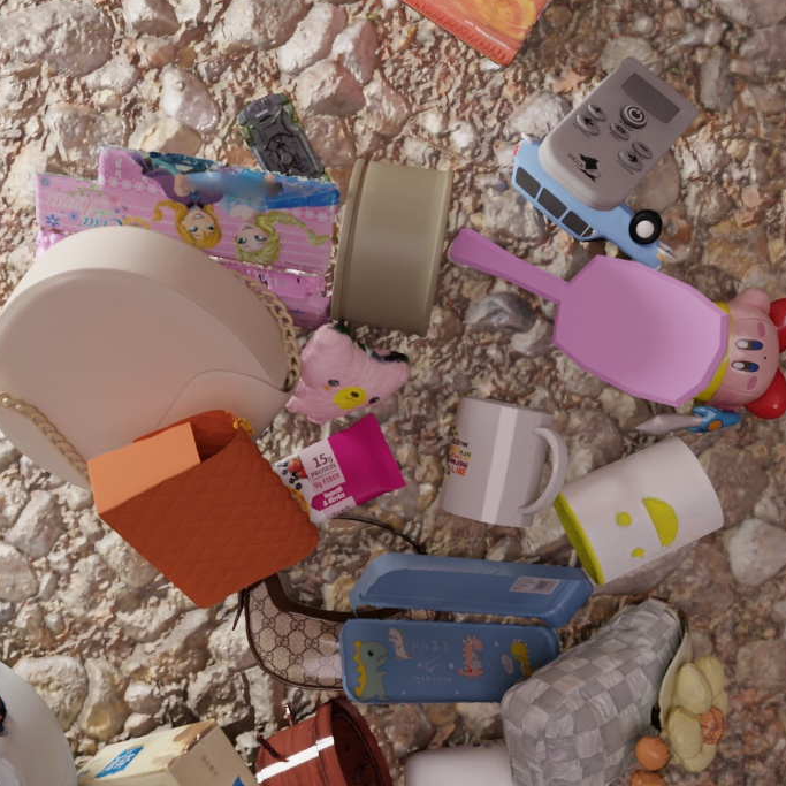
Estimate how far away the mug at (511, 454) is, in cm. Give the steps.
Opposite edges: (518, 406), (494, 525)
Physical size ≈ 9.4 cm
Size in pixels = √((518 − 494)² + (525 − 406)²) = 121 px
Focal length ≈ 1060 px
Distance = focal length × physical size / size in pixels = 1060 × 9.4 / 121 = 82.3 cm
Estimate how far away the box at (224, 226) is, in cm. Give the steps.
Opposite edges: (35, 205), (333, 257)
Physical size ≈ 22.9 cm
Size in pixels = √((333 − 35)² + (257 − 205)²) = 303 px
Distance = focal length × physical size / size in pixels = 1060 × 22.9 / 303 = 80.1 cm
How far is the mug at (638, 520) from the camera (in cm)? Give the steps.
Opposite edges: (571, 544), (709, 477)
Physical size ≈ 12.0 cm
Size in pixels = √((709 − 571)² + (544 − 477)²) = 153 px
Distance = focal length × physical size / size in pixels = 1060 × 12.0 / 153 = 83.1 cm
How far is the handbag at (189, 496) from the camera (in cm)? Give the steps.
Opposite edges: (99, 516), (254, 439)
Physical size ≈ 12.5 cm
Size in pixels = √((254 − 99)² + (516 − 439)²) = 173 px
Distance = focal length × physical size / size in pixels = 1060 × 12.5 / 173 = 76.6 cm
